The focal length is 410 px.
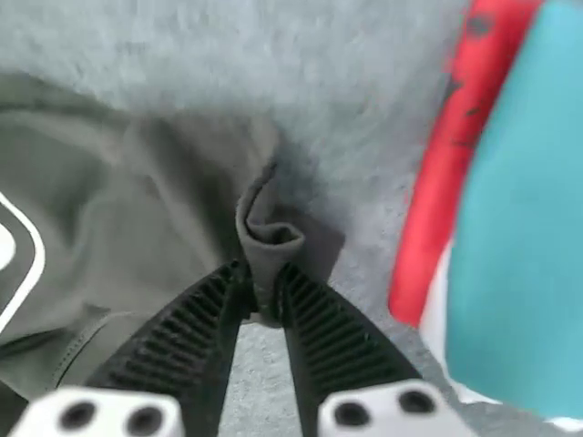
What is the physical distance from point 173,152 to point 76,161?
43 millimetres

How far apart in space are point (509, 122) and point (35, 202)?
0.199 m

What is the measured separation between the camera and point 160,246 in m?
0.196

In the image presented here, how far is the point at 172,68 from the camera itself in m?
0.177

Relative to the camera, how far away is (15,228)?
19.4 centimetres

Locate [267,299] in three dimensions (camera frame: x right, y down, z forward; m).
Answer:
(-0.006, 0.027, 0.131)

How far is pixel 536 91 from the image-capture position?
5.50 inches

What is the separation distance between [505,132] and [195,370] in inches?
5.03

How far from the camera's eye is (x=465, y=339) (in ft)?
0.490

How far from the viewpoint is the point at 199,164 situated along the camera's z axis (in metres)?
0.190

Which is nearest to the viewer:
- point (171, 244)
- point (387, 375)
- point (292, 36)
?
point (387, 375)

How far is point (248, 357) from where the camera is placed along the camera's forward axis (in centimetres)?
23.1

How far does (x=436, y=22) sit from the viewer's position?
170 mm

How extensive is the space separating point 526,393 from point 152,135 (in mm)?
176

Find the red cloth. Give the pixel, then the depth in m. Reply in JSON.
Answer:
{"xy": [446, 182], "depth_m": 0.178}

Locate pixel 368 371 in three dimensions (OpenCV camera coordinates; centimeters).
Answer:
(1.7, 3.3, 8.6)

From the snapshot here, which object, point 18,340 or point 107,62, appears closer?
point 107,62

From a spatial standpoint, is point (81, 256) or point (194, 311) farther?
point (81, 256)
